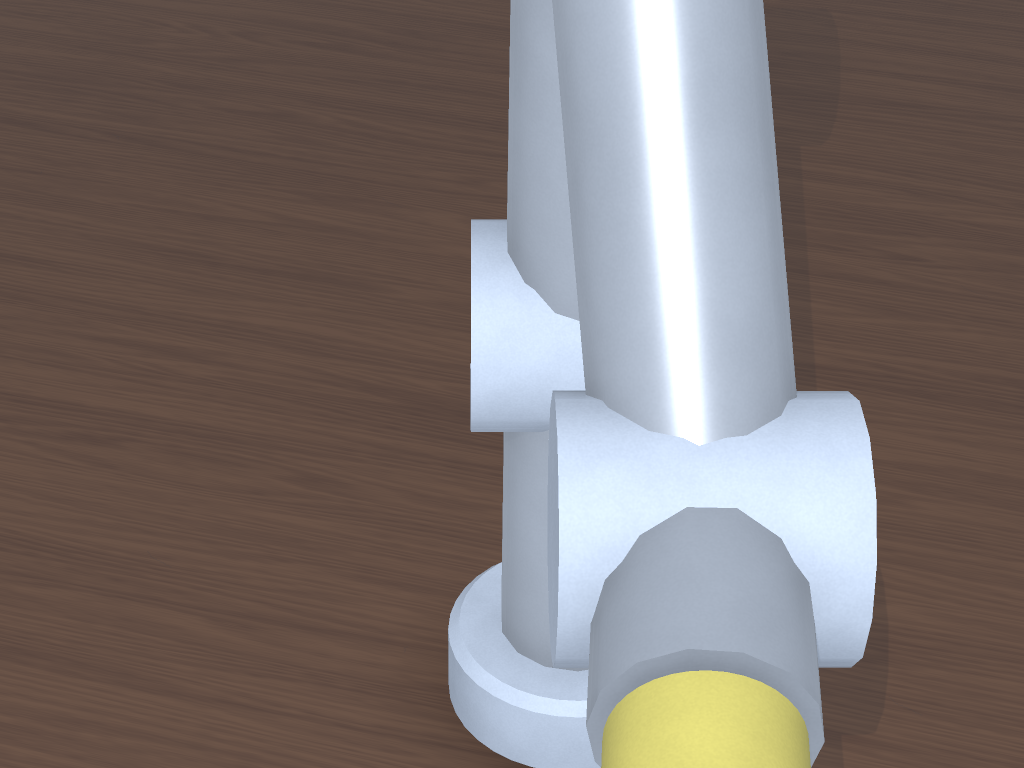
In three-dimensional space, how far apart are the surface at (263, 203) and the surface at (550, 751)? Roughly is fine. Write numbers in words.
four hundred twenty-eight millimetres
What distance is the surface at (475, 588) from the camera at? Roughly is fine. Write numbers in words.
seven hundred forty-eight millimetres
Give me the direct distance from the surface at (874, 675) to the surface at (475, 588). Roughly is fine. Write numbers in words.
one hundred fifty-five millimetres
Work out how much farther the surface at (263, 203) lies from the camera than the surface at (772, 470) does. Roughly is fine. Write numbers in words.
five hundred sixty-six millimetres
Ranking the surface at (550, 751) and the surface at (865, 634) by distance from the camera, which comes out farther?
the surface at (550, 751)
Report the depth value at the surface at (874, 675). Roughly is fine. Write numbers in words.
seven hundred sixty-three millimetres
Say how far the surface at (772, 470) is from the surface at (517, 480). Roughly is fine. Write numbers in words.
two hundred seven millimetres
Depth reading at the surface at (517, 480)? Roughly is fine. Write numbers in words.
six hundred seventy-eight millimetres
